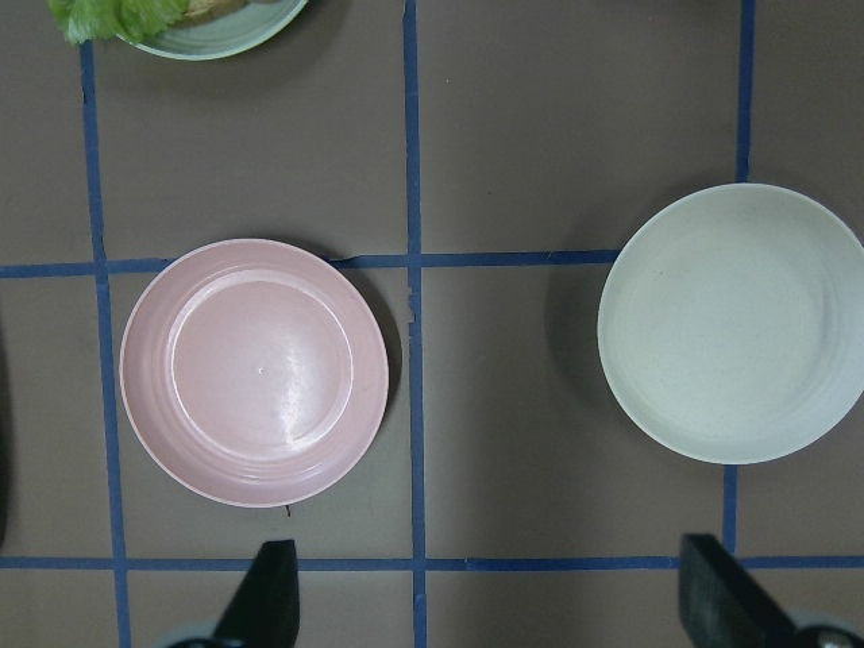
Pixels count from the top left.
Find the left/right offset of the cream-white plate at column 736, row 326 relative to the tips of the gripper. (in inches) For the cream-white plate at column 736, row 326: 8.2 inches right.
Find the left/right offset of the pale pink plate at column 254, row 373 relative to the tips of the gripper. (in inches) For the pale pink plate at column 254, row 373: 6.1 inches left.
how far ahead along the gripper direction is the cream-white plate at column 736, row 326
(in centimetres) Approx. 31.2 centimetres.
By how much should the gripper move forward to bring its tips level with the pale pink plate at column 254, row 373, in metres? 0.326 metres ahead.
